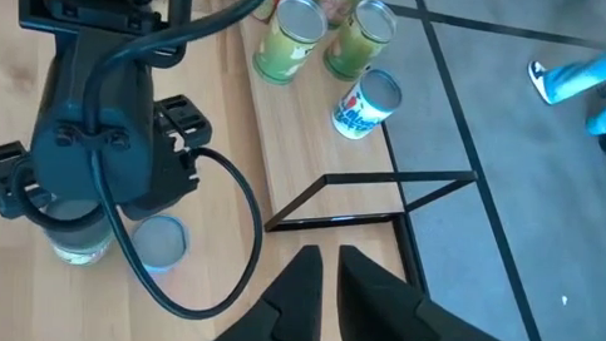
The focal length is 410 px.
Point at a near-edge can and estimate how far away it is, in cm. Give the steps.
Position in the image: (366, 30)
Edges: (343, 25), (377, 55)
Apparent size = √((377 − 343)² + (55 − 25)²) = 45 px
True size ≈ 6.3 cm
Distance = focal length × true size ÷ apparent size = 410 × 6.3 ÷ 45 = 57.4 cm
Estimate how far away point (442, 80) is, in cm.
211.1
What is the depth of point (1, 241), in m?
0.431
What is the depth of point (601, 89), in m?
2.657
